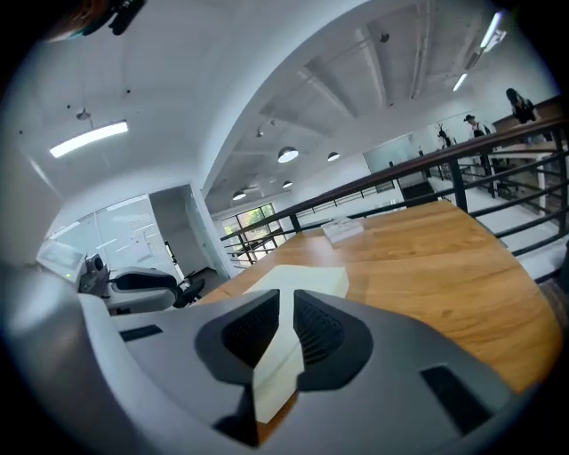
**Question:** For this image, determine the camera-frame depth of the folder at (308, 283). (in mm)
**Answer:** It's 297 mm away.

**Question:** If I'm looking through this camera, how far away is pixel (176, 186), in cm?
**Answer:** I'd estimate 222.8 cm.

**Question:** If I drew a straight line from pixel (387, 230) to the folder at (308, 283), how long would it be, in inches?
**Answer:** It comes to 16.5 in.

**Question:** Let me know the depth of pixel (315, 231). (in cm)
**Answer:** The camera is 94.7 cm from pixel (315, 231).

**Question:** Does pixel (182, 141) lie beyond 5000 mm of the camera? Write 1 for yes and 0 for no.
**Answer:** 0

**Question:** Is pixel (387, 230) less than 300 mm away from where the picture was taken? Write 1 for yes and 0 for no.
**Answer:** 0

